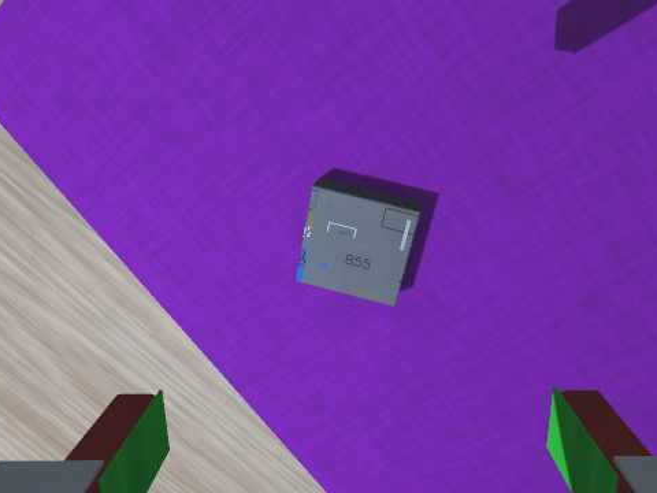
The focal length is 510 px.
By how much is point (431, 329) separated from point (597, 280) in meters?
0.118

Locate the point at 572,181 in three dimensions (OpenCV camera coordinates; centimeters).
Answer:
(15.5, -4.1, 31.7)

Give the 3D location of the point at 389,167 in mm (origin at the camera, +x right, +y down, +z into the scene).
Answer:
(40, -52, 338)

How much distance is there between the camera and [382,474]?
43.4 centimetres

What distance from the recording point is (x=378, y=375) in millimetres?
399

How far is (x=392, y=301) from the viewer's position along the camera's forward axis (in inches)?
13.66

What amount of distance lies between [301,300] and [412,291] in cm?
8.4

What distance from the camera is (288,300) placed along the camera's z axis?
391 mm

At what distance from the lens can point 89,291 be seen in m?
0.429

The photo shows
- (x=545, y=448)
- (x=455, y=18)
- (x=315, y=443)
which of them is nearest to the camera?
(x=455, y=18)

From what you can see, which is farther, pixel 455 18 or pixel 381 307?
pixel 381 307

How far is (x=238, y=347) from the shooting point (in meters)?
0.416

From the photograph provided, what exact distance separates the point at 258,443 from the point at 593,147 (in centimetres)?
35.4

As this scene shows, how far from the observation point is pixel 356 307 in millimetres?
381

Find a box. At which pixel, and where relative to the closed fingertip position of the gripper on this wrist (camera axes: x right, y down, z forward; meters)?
(357,240), offset (0.012, -0.047, 0.209)

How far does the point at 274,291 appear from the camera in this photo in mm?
391

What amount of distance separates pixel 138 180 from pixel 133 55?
8.5 cm

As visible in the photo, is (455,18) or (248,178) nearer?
(455,18)
